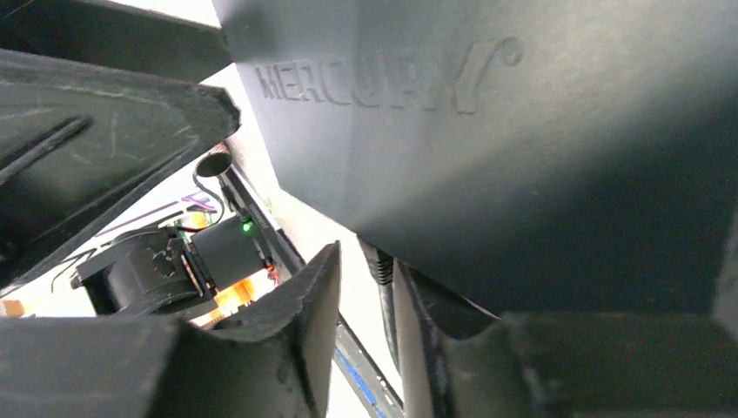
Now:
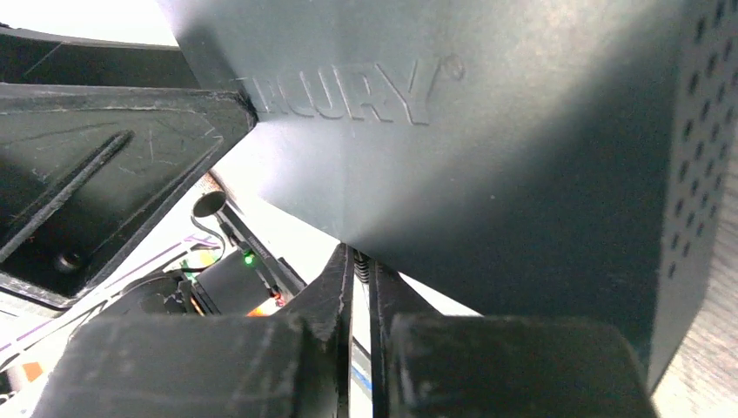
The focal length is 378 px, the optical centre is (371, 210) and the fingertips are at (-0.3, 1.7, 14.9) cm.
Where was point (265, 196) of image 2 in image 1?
[274, 168]
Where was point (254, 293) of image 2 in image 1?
[247, 261]
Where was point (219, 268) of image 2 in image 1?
[213, 232]
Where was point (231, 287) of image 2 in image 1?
[223, 253]
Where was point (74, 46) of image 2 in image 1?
out of view
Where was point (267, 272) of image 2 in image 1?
[264, 242]
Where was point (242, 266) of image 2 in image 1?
[238, 233]
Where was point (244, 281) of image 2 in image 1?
[237, 248]
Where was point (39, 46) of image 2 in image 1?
out of view
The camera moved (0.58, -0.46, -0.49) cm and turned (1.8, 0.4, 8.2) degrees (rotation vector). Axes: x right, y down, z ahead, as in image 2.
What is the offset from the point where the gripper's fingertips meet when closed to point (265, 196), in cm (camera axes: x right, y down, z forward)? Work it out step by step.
Match in image 1: (274, 168)
Lens distortion: small
Corrected for the turn = (274, 168) rotated by (-1.8, -0.4, -8.2) degrees = (267, 194)
Shift in x = 267 - 265 = 2 px, too small to triangulate
Estimated depth: about 16.2 cm
Right of the camera = (x - centre x) * depth / focal length = (265 - 371) * 16.2 / 378 = -4.5 cm
Down from the camera = (y - centre y) * depth / focal length = (196 - 210) * 16.2 / 378 = -0.6 cm
Offset = (right, down, depth) - fingertips = (-4.5, -0.6, 16.2) - (-0.3, 1.7, 14.9) = (-4.2, -2.3, 1.3) cm
If I closed now, would that point be between the fingertips? no
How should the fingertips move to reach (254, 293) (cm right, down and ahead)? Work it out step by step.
Match in image 1: (247, 261)
Lens distortion: small
Corrected for the turn = (247, 261) rotated by (-1.8, -0.4, -8.2) degrees = (253, 291)
Shift in y = 291 - 293 = -2 px, too small to triangulate
Estimated depth: about 37.0 cm
Right of the camera = (x - centre x) * depth / focal length = (254 - 371) * 37.0 / 378 = -11.5 cm
Down from the camera = (y - centre y) * depth / focal length = (293 - 210) * 37.0 / 378 = 8.1 cm
Offset = (right, down, depth) - fingertips = (-11.5, 8.1, 37.0) - (-0.3, 1.7, 14.9) = (-11.2, 6.4, 22.1) cm
If I closed now, would that point be between the fingertips? no
